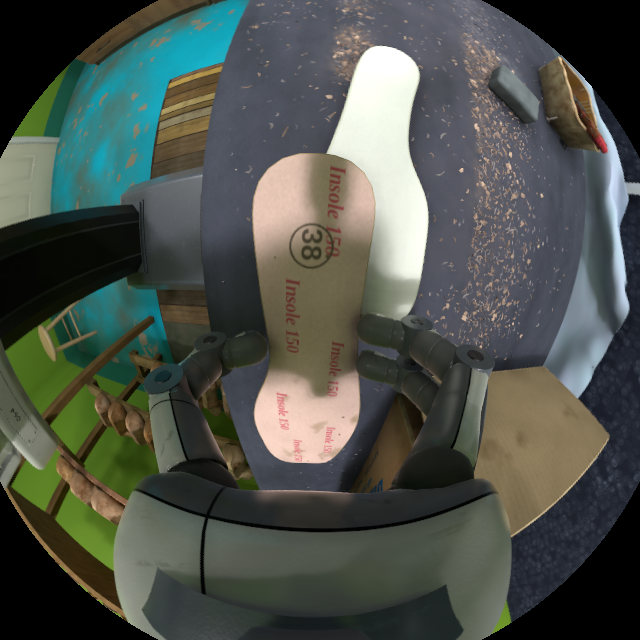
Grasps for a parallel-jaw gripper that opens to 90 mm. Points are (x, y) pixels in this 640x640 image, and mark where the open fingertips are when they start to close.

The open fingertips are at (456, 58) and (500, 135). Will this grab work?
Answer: No

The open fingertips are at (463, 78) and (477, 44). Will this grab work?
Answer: No

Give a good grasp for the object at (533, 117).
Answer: [[479, 65], [535, 129]]

